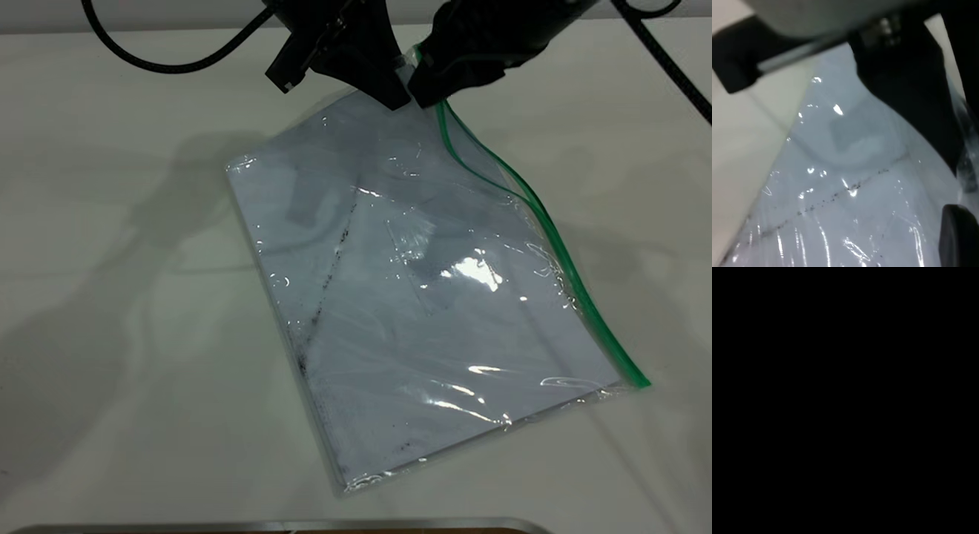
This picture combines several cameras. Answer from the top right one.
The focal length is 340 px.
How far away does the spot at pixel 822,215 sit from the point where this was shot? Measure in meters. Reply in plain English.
Seen from the camera, the spot at pixel 822,215 lies at a depth of 0.270 meters.

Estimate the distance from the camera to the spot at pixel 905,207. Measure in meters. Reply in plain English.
The estimated depth of the spot at pixel 905,207 from the camera is 0.258 meters.

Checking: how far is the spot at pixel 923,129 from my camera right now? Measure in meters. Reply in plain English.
The distance between the lens and the spot at pixel 923,129 is 0.128 meters.

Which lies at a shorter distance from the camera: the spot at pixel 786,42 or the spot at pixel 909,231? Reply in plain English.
When the spot at pixel 786,42 and the spot at pixel 909,231 are compared by distance to the camera, the closer is the spot at pixel 786,42.

